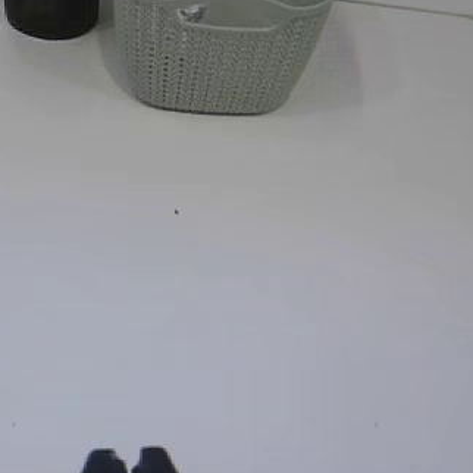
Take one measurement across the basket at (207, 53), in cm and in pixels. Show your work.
Real size ≈ 13.3 cm
Opposite edges: (122, 54), (310, 54)
Apparent size = 310 − 122 = 188 px
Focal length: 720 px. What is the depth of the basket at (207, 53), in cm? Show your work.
Distance from the camera = focal length × real size ÷ apparent size = 720 × 13.3 ÷ 188 = 50.9 cm
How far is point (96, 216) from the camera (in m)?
0.47
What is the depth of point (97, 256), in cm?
44.7
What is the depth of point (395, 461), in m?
0.37
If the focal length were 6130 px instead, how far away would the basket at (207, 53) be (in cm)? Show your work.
Distance from the camera = focal length × real size ÷ apparent size = 6130 × 13.3 ÷ 188 = 433.7 cm
